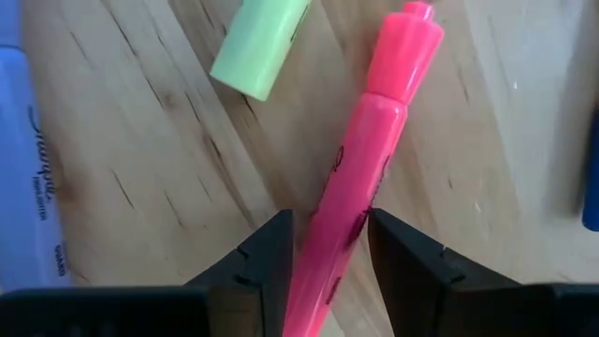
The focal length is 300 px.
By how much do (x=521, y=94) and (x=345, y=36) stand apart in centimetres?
6.9

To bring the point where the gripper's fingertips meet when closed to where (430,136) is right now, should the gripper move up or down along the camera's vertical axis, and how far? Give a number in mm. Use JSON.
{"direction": "up", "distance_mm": 30}

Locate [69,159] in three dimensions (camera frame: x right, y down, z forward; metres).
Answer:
(-0.081, -0.003, 0.102)

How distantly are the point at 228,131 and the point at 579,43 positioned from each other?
129mm

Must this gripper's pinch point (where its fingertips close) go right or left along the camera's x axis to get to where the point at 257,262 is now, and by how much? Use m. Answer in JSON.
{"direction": "left", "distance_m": 0.021}

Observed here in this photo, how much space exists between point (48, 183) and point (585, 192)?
199 mm

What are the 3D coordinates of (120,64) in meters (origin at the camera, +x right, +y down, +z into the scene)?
(-0.060, -0.033, 0.096)

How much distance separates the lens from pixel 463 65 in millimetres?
106

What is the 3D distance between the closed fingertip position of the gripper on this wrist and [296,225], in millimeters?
16

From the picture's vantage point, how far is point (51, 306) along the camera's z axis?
0.035 m

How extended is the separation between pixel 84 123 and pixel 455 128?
0.425ft

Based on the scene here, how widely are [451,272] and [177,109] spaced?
93 millimetres

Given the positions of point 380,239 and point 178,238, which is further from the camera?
point 178,238

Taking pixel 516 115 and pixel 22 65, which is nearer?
pixel 22 65

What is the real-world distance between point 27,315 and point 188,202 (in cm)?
7.5

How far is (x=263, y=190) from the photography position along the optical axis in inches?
4.36

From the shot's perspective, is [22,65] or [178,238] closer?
[22,65]

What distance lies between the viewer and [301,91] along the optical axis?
103mm

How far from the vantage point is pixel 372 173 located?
0.095m

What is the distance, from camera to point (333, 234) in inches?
3.89

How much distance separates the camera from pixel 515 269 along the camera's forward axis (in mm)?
129

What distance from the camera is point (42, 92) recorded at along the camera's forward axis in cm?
9.6

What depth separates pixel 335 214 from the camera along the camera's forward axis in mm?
98

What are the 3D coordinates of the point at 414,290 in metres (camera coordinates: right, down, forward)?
(0.025, 0.028, 0.070)

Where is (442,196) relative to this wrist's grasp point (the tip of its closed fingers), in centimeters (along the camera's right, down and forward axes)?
(4.3, -0.7, 0.8)
